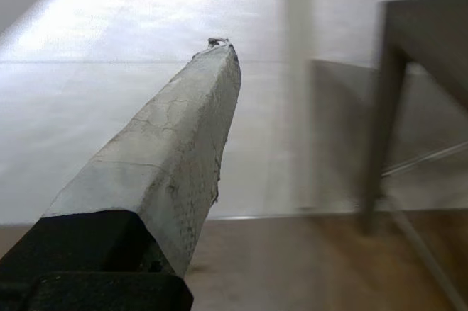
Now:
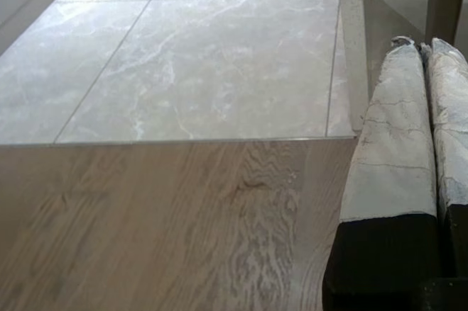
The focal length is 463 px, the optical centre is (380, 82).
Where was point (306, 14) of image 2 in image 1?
[252, 82]
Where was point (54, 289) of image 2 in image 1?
out of view
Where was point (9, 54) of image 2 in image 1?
out of view
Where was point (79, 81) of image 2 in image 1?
[6, 154]
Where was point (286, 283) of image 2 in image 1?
out of view
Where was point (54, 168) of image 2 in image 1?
out of view
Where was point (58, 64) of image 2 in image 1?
out of view
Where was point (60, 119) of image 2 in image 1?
out of view
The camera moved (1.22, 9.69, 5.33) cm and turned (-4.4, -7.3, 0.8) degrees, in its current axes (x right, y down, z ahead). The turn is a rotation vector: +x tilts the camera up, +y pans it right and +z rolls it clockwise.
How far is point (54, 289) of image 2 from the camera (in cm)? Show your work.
Match in image 1: out of view, so can't triangulate
Depth by eye ≈ 74.2 cm
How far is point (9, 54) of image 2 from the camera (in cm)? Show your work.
Match in image 1: out of view, so can't triangulate
Depth by eye ≈ 120.4 cm
